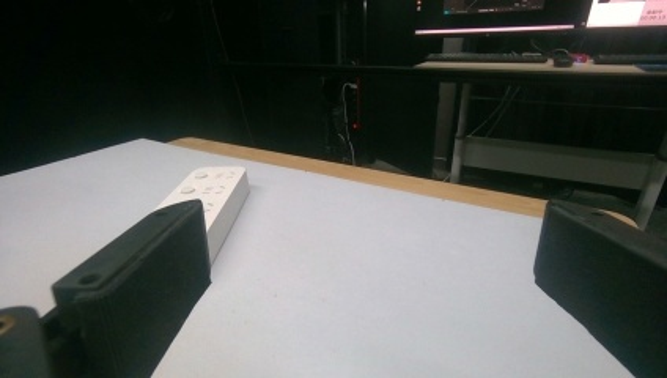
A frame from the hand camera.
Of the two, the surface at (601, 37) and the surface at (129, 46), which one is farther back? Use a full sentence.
Of the surface at (601, 37) and the surface at (129, 46), the more distant from the viewpoint is the surface at (601, 37).

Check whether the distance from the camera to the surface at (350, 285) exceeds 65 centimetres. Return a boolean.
False

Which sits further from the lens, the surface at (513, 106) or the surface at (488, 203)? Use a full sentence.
Of the surface at (488, 203) and the surface at (513, 106), the one with the larger depth is the surface at (513, 106).

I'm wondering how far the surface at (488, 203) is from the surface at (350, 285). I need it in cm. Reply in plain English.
Straight-line distance, the surface at (350, 285) to the surface at (488, 203): 25.7 centimetres.

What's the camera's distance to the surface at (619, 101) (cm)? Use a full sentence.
The surface at (619, 101) is at a depth of 166.6 centimetres.

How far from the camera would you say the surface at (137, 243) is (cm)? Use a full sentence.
The distance from the camera to the surface at (137, 243) comes out to 6.8 centimetres.

